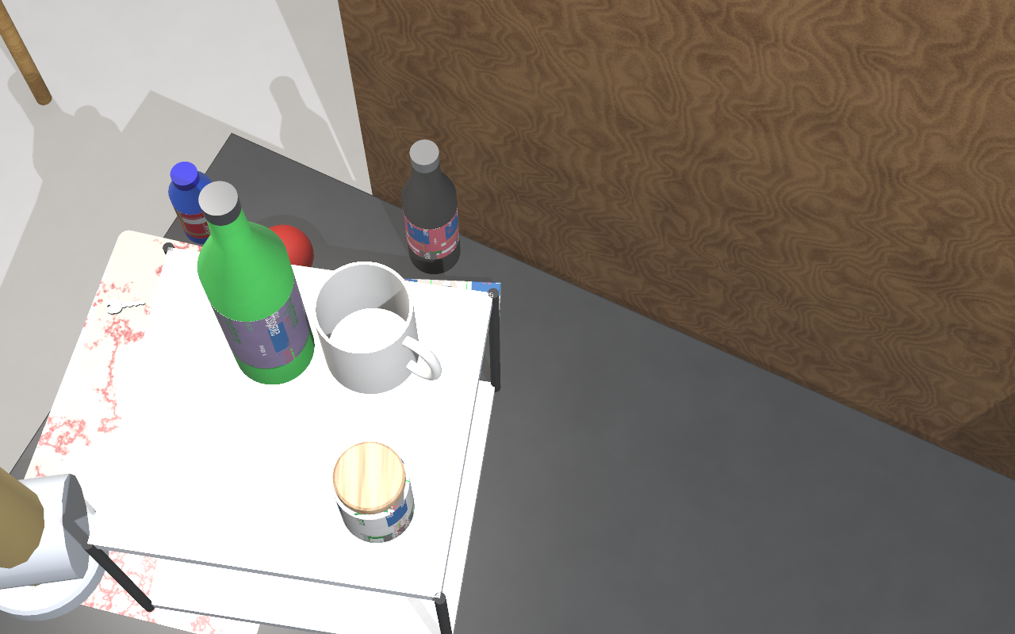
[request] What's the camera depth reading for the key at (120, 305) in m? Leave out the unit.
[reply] 1.73
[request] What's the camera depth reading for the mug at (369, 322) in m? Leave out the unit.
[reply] 1.44
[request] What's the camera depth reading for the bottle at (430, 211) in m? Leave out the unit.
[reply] 1.61
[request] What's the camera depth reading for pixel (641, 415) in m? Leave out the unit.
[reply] 1.68
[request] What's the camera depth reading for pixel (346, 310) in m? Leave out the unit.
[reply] 1.43
